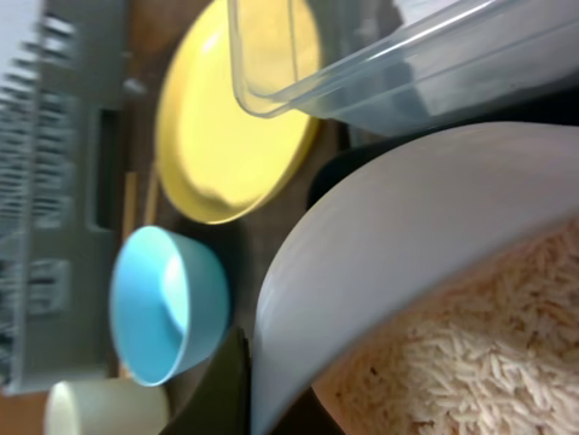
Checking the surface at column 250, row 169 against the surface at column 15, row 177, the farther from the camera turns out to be the surface at column 15, row 177.
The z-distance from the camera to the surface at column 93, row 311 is 16 in.
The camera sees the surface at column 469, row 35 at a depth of 5 in.
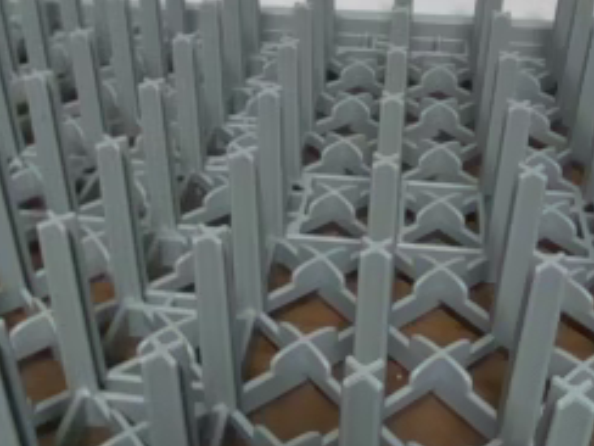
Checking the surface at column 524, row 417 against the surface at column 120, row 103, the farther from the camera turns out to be the surface at column 120, row 103.
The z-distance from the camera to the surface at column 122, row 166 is 12 in.
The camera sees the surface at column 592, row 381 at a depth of 12 in.
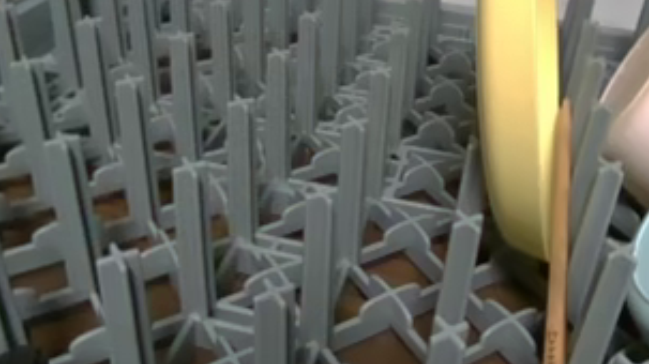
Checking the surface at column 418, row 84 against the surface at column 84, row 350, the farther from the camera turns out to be the surface at column 418, row 84.
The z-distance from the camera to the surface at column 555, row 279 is 11 in.
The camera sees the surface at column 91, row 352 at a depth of 11 in.
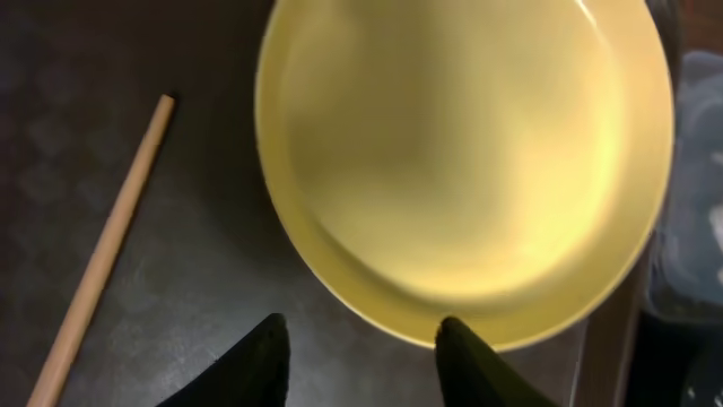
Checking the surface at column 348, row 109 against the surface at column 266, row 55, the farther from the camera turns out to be the surface at column 348, row 109.
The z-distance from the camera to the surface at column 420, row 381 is 6 in.
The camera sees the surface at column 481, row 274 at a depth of 7 in.
